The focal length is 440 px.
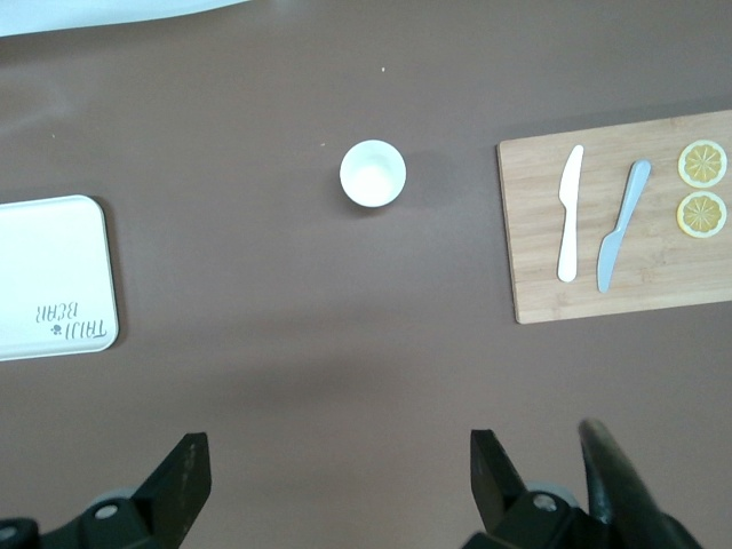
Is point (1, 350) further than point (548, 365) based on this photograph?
Yes

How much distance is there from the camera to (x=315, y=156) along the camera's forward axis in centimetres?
59.7

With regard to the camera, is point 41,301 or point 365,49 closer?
point 365,49

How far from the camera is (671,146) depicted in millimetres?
552

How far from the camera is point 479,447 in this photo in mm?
135

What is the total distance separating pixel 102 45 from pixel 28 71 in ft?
0.373

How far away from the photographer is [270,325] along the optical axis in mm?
610

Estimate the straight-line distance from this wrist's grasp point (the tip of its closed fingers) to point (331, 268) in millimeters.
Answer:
446

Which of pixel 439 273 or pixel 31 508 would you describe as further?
pixel 31 508

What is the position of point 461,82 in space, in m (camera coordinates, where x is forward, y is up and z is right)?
(0.580, 0.255, 0.122)

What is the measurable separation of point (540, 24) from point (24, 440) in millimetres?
926

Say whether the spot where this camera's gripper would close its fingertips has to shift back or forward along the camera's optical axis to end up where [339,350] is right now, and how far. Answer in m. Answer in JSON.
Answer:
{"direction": "forward", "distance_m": 0.442}

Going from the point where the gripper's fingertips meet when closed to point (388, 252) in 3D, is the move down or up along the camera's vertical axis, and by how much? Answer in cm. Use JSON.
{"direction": "up", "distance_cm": 9.2}

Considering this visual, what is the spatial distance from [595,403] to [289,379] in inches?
16.24

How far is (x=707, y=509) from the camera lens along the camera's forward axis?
581 mm

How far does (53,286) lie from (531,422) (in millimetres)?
693

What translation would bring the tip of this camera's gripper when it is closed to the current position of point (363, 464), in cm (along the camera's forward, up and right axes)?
(44.7, -20.1, 0.3)

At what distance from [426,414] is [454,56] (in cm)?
47.9

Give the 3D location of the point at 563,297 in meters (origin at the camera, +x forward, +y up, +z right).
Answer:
(0.571, -0.028, 0.252)

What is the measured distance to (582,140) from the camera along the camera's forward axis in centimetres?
56.0

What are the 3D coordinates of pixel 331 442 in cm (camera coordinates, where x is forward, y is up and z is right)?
(61.2, -23.0, -5.2)

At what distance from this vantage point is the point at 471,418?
0.597 meters

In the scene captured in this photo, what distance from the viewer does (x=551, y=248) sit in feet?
1.870

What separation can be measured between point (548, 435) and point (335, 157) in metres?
0.471

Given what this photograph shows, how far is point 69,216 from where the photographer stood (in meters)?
0.618
